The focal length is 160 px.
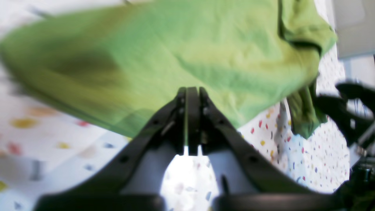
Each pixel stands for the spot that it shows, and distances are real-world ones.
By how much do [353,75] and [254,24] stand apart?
51.3cm

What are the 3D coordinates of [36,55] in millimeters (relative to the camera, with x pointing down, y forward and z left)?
(-37, 110, 109)

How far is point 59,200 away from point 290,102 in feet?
1.064

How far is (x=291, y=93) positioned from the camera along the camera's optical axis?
27.2 cm

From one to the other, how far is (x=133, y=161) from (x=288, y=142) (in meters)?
0.315

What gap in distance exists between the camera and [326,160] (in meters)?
0.379

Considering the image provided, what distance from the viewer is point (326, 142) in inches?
15.00

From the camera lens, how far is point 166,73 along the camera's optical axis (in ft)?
0.548

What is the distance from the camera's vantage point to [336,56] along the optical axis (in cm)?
44.6

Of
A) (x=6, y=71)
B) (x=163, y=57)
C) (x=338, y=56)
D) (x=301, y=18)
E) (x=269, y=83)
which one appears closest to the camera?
(x=6, y=71)

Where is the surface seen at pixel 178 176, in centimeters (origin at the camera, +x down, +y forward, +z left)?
(7.4, 17.0, 1.3)

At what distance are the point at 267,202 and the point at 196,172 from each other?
15.2 cm

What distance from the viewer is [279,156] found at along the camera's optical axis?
0.281 m

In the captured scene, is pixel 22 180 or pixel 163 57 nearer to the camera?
pixel 22 180

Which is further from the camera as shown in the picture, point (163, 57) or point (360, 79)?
point (360, 79)

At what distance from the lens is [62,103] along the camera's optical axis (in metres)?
0.119

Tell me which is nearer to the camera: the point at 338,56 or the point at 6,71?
the point at 6,71

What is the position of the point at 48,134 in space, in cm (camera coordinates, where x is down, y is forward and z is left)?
(2.0, 11.4, 10.4)

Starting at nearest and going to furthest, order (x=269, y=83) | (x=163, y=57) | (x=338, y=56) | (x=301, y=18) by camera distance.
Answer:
(x=163, y=57) → (x=269, y=83) → (x=301, y=18) → (x=338, y=56)

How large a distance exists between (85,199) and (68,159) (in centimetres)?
10.5

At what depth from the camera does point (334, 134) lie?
15.96 inches

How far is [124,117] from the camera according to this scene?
5.56 inches

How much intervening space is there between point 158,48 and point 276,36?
0.220 metres
